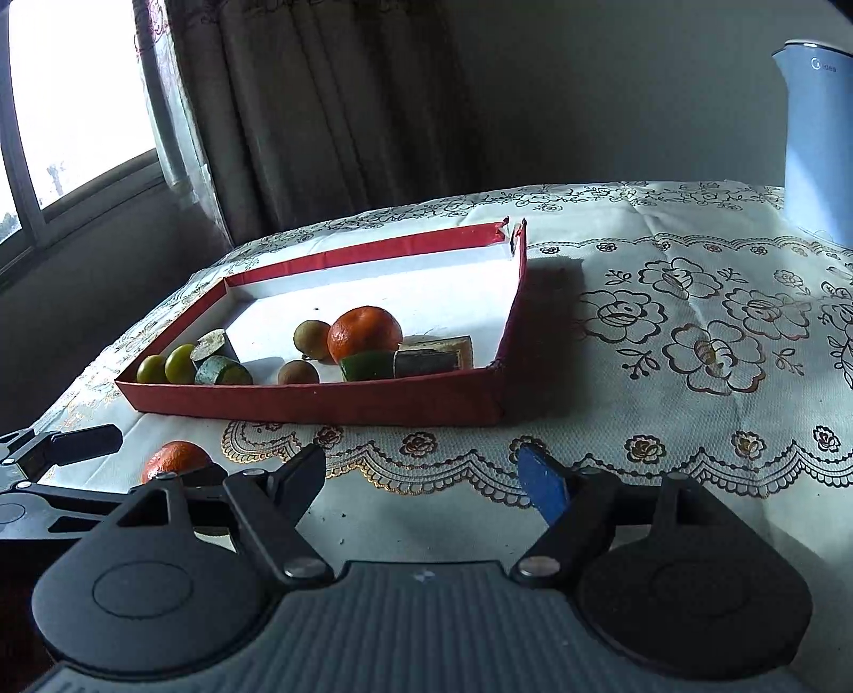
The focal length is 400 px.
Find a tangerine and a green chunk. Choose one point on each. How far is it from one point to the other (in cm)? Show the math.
Tangerine: at (368, 328), depth ≈ 23.1 cm
Green chunk: at (220, 369), depth ≈ 23.5 cm
Gap across the image ≈ 10.2 cm
Depth gap = 23.5 - 23.1 = 0.4 cm
Total distance = √(gap across the image² + depth gap²) = √(10.2² + 0.4²) = 10.2 cm
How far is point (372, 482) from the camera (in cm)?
17.7
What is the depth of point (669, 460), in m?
0.14
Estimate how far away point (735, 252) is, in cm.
26.5
